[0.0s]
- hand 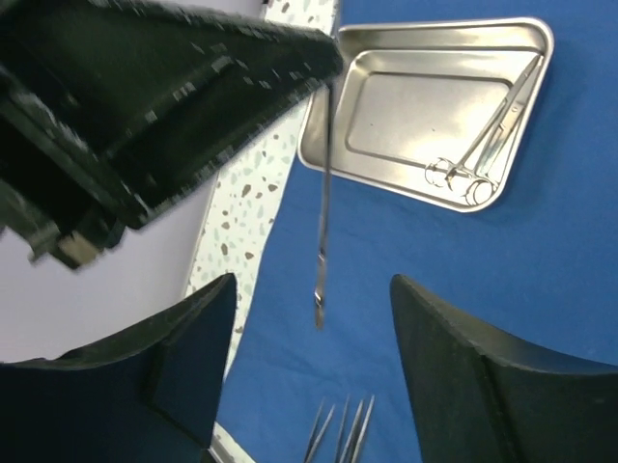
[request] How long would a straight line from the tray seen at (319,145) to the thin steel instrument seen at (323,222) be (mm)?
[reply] 96 mm
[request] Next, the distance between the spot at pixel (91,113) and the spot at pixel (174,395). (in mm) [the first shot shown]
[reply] 80 mm
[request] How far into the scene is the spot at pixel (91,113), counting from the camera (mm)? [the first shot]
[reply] 105 mm
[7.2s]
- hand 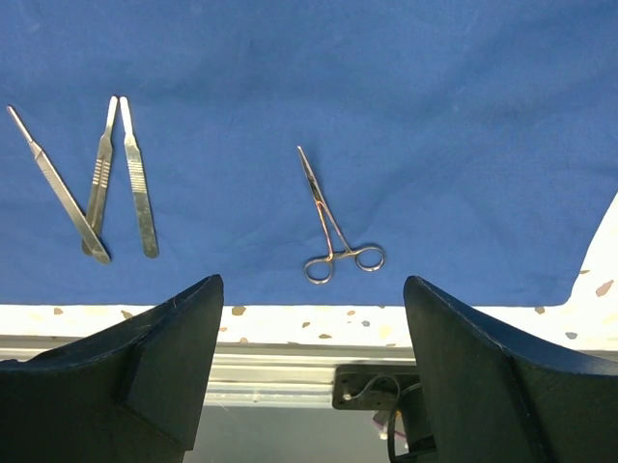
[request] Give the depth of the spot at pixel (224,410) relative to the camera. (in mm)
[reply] 438 mm
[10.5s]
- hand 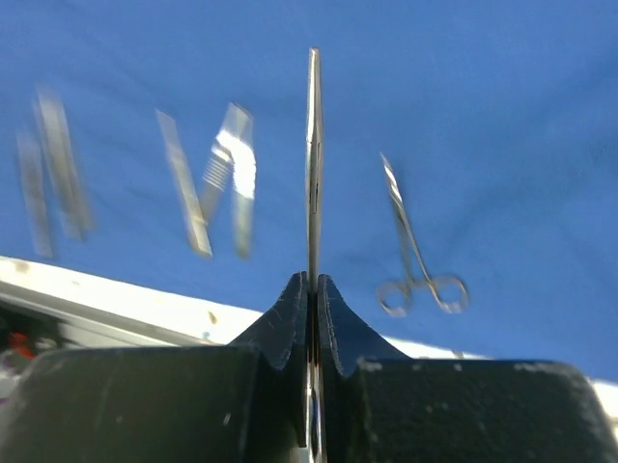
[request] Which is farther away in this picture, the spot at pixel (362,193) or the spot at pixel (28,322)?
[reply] The spot at pixel (28,322)
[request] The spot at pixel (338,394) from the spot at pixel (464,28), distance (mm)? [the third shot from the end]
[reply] 395 mm
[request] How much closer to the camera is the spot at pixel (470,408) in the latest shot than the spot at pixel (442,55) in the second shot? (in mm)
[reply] 184 mm
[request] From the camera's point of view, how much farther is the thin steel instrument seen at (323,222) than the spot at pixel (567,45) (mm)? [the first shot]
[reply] 157 mm
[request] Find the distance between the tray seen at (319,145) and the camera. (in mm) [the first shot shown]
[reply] 472 mm
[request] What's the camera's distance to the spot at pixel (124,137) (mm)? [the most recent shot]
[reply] 314 mm
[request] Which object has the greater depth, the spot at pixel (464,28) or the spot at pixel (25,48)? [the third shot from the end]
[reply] The spot at pixel (464,28)
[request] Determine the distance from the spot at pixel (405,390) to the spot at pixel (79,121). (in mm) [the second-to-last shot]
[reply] 367 mm
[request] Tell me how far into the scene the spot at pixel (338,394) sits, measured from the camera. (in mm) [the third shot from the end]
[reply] 436 mm
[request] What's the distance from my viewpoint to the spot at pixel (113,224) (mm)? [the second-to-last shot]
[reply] 280 mm
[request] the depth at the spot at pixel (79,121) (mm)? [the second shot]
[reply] 234 mm
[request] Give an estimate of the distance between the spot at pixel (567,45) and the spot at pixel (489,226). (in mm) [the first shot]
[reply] 161 mm
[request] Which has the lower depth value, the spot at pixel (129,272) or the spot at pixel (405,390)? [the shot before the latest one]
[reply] The spot at pixel (129,272)
